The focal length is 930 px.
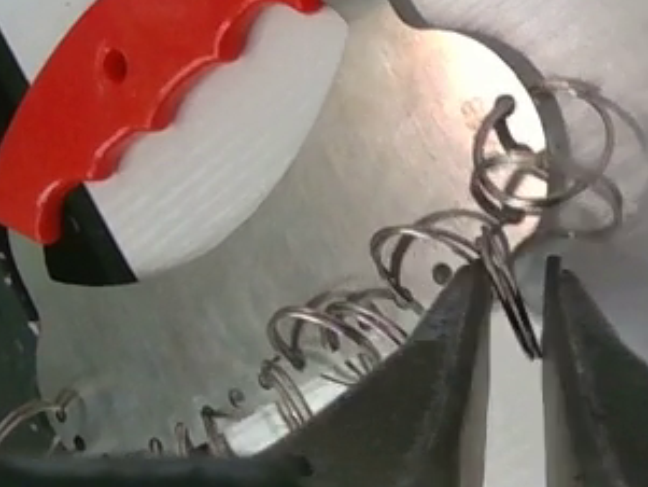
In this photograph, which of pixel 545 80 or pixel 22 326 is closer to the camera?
pixel 545 80

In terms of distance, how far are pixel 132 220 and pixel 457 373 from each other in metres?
0.132

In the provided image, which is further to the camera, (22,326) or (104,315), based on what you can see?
(22,326)

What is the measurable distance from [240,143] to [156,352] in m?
0.056

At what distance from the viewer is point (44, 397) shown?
246 mm

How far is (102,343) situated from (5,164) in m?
0.047

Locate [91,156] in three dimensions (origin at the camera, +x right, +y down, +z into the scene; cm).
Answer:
(-4.8, -1.9, 21.3)

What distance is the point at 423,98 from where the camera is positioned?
0.531 feet

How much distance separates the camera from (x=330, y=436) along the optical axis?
8.5 centimetres

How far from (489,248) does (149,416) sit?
0.102 meters

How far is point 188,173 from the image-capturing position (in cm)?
20.3

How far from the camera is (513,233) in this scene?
0.156 meters

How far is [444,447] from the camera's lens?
0.081 m

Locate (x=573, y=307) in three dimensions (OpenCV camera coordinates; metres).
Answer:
(0.033, 0.008, 0.119)

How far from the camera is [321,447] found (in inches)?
3.26

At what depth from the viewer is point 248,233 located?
7.72 inches

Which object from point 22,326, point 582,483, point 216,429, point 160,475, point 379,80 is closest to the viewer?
point 160,475

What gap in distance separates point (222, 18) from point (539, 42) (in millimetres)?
65

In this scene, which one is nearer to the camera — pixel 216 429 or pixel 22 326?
pixel 216 429

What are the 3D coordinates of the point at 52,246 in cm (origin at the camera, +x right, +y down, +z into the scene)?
(-6.1, 0.0, 23.3)

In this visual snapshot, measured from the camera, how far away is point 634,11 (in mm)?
135

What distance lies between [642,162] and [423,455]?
8.0 cm

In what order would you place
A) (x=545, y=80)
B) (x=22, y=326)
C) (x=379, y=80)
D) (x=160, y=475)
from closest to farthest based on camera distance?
(x=160, y=475), (x=545, y=80), (x=379, y=80), (x=22, y=326)
